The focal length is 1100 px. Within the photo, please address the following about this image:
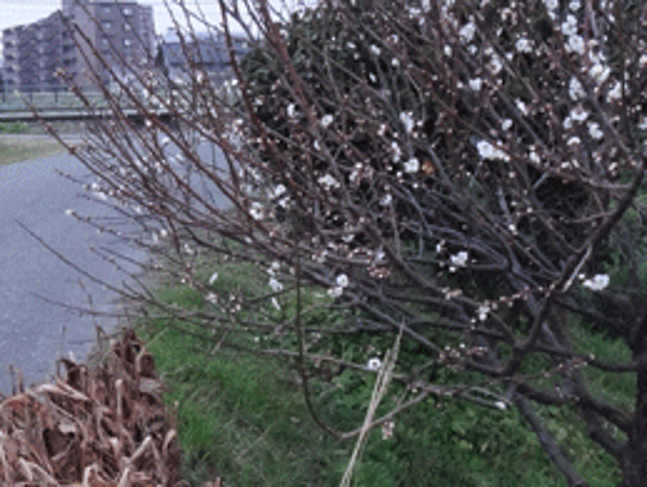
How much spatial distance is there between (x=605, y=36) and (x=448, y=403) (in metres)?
2.29

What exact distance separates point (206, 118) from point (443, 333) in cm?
224

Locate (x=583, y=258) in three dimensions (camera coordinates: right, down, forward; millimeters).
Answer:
(825, 59, 3775)

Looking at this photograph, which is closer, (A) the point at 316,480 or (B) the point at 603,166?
(B) the point at 603,166

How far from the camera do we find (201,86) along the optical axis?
4.42 meters

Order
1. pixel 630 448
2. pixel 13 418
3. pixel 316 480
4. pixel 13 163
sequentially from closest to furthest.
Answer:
pixel 13 418
pixel 630 448
pixel 316 480
pixel 13 163

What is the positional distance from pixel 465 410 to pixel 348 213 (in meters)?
2.30

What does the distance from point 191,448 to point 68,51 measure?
16.0 ft

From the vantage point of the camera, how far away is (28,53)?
26922mm

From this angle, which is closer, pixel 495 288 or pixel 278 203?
pixel 278 203

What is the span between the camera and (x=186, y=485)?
4.50 m

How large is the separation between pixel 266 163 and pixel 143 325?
2.04 metres

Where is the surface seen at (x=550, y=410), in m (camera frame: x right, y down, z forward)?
(1.34, 1.01, 6.82)

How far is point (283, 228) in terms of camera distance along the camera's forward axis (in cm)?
509

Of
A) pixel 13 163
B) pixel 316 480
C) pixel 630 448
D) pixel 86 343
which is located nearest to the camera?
pixel 630 448

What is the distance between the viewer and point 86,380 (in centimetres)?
428

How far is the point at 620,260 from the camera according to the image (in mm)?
6376

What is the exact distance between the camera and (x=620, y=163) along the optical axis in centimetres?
413

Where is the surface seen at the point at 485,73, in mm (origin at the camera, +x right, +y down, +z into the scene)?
(590, -624, 4396)

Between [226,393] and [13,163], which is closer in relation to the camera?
[226,393]

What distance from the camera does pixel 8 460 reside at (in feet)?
11.2

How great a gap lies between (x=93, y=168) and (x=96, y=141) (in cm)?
17

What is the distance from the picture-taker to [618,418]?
15.2ft
